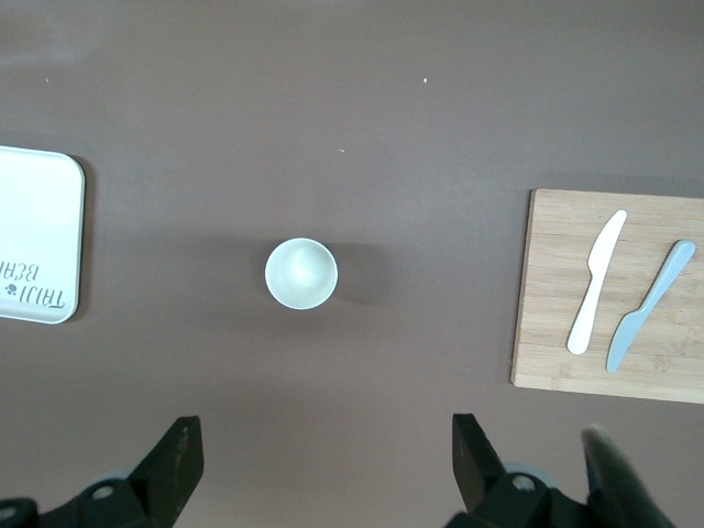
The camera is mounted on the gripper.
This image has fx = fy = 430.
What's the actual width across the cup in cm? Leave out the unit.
8.5

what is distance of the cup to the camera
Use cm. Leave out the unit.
52.7

